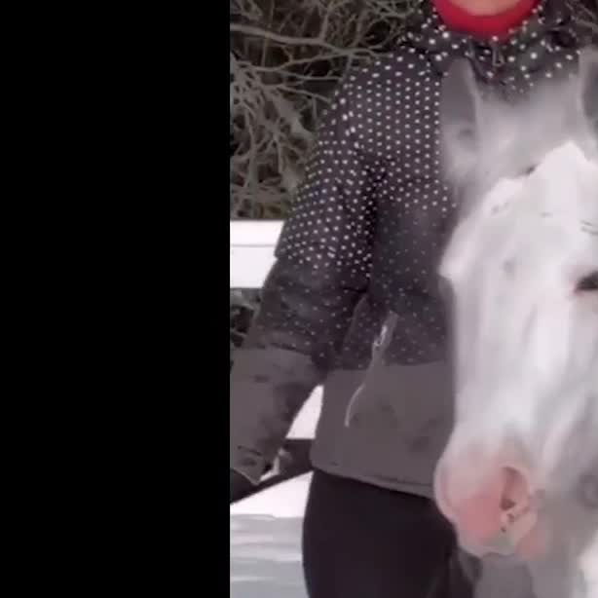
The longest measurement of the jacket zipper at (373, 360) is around 16 cm.
